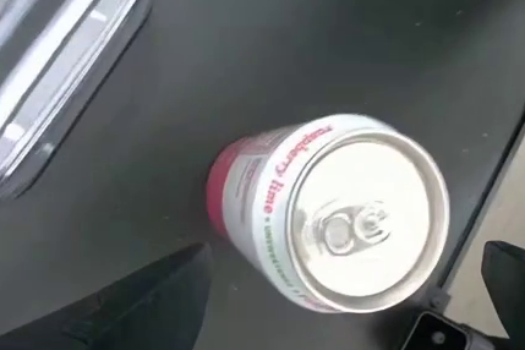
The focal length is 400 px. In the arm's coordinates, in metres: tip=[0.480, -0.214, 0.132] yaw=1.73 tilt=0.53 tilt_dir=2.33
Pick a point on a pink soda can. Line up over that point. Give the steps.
Pink soda can: at (331, 219)
Going straight down, the gripper lands at: (338, 258)
Offset right in the picture ≈ -0.002 m
Offset up in the picture ≈ 0.011 m
Picture right, in the arm's axes = (cos(yaw), sin(yaw)) = (cos(1.73), sin(1.73)) = (-0.159, 0.987)
Picture up, in the arm's axes = (-sin(yaw), cos(yaw)) = (-0.987, -0.159)
Move = offset right × picture right + offset up × picture up = -0.002 × (-0.159, 0.987) + 0.011 × (-0.987, -0.159) = (-0.011, -0.004) m
New position = tip + move = (0.480, -0.214) + (-0.011, -0.004) = (0.469, -0.218) m
Length of the move = √((-0.011)² + (-0.004)²) = 0.012 m
Lined up to begin with (within 0.02 m)? 0.012 < 0.02, so yes
